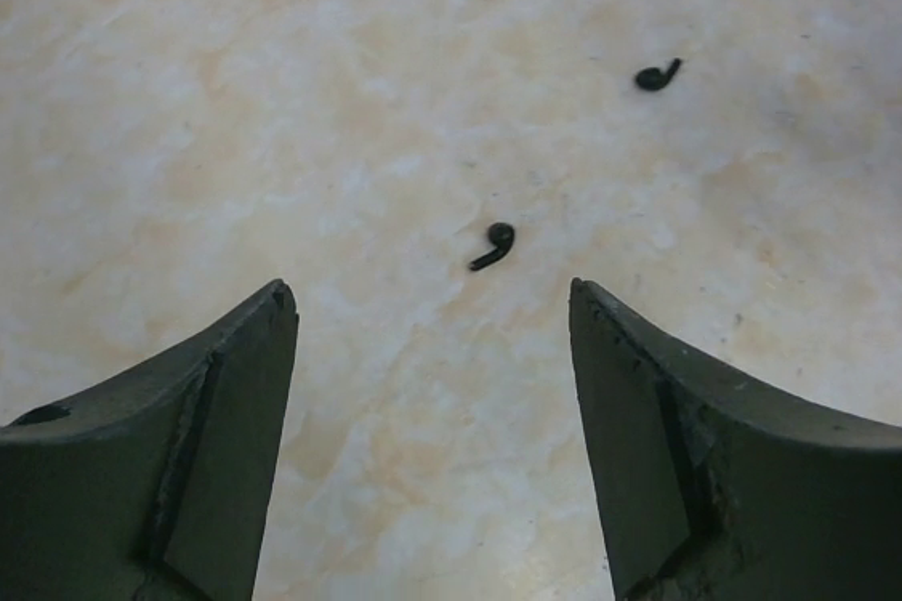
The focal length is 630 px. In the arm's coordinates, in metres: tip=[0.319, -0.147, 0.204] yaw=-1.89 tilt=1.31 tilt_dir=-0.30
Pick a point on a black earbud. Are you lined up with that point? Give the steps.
Black earbud: at (499, 233)
Going straight down, the gripper lands at: (468, 409)
Gap right in the picture ≈ 0.019 m
Gap up in the picture ≈ 0.092 m
Picture right, in the arm's axes = (cos(yaw), sin(yaw)) = (cos(-1.89), sin(-1.89)) = (-0.314, -0.949)
Picture up, in the arm's axes = (-sin(yaw), cos(yaw)) = (0.949, -0.314)
Move = gap right × picture right + gap up × picture up = 0.019 × (-0.314, -0.949) + 0.092 × (0.949, -0.314) = (0.081, -0.047) m
Target = tip + move = (0.319, -0.147) + (0.081, -0.047) = (0.400, -0.194) m
Distance to move = √(0.081² + (-0.047)²) = 0.094 m
Lined up (within 0.02 m)? 0.094 ≥ 0.02, so no
